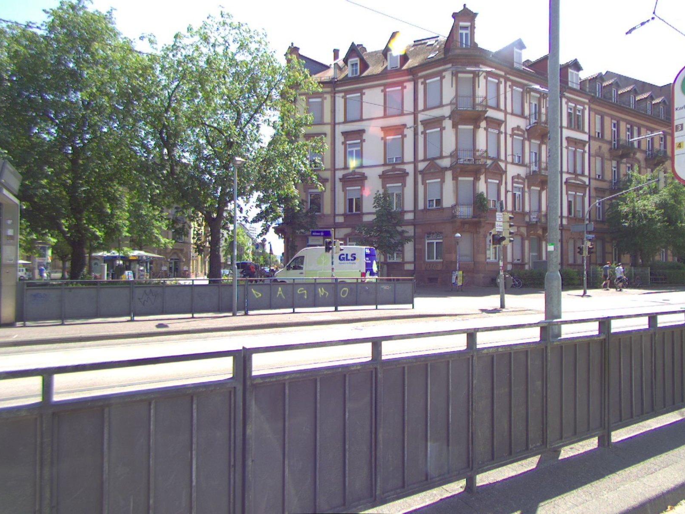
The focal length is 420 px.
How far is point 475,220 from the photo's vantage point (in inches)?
1177

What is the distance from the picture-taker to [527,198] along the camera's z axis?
109ft

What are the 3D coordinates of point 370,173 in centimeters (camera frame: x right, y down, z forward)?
(225, -629, 3329)

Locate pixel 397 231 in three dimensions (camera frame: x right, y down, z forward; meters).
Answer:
(4.29, -1.85, 32.65)

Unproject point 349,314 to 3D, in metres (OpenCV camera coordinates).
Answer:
(0.20, 1.48, 11.26)

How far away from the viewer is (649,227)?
31.8 metres

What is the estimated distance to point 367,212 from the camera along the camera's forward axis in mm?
33324

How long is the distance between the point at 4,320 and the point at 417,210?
26.3 m

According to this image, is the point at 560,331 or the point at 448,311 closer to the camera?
the point at 560,331

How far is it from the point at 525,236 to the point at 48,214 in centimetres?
3092

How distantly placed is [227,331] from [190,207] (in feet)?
43.2

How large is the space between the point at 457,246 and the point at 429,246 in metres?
2.13

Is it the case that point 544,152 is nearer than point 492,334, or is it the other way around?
point 544,152

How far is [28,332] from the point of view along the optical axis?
26.3 feet

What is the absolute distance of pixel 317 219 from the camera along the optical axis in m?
34.4

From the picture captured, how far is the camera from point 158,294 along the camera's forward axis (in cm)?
1065

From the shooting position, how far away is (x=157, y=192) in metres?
19.2

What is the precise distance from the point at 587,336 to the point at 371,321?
4.83m

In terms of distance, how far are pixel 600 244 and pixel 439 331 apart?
118 ft

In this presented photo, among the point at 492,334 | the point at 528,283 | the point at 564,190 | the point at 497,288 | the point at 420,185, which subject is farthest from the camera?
the point at 564,190

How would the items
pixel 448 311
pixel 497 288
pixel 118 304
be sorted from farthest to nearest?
pixel 497 288 > pixel 448 311 > pixel 118 304

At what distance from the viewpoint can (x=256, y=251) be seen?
31.4 meters

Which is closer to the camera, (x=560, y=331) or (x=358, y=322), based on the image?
(x=560, y=331)
